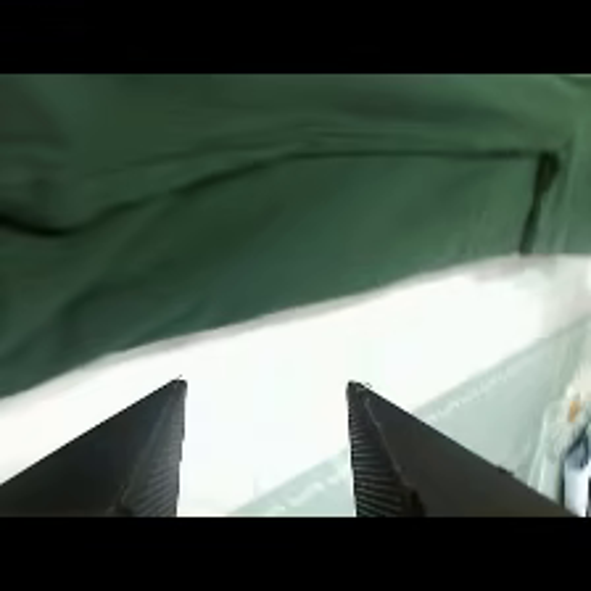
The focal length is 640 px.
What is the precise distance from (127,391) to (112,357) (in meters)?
0.019

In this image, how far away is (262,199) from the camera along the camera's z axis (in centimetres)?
29.7

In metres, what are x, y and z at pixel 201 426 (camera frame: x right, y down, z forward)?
(-0.036, 0.059, 0.313)

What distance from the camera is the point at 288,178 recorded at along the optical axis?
307 millimetres

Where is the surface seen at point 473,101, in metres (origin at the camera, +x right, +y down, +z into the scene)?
(0.125, -0.129, 0.401)

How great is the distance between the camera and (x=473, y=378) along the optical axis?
52.8 cm

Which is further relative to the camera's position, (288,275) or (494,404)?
(494,404)

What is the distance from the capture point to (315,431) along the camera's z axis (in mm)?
385

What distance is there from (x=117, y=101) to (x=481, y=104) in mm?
264

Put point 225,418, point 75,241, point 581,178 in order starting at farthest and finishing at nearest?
point 581,178, point 225,418, point 75,241

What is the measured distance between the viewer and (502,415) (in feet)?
1.965

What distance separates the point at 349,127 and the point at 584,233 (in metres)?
0.374

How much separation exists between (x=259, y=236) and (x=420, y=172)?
13.6 cm

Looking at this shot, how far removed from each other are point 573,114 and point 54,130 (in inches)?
17.45

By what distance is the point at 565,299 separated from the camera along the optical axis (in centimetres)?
64.0

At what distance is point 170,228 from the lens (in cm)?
26.4

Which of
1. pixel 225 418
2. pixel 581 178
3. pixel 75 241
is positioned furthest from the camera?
pixel 581 178

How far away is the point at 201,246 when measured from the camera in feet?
0.910

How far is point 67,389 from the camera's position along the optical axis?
0.828 ft

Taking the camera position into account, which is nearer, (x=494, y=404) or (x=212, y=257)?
(x=212, y=257)

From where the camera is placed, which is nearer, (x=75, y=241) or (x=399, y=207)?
(x=75, y=241)

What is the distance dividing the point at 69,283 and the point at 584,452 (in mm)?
749

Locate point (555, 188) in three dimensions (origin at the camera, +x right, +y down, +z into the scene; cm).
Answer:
(23.3, -9.7, 52.7)
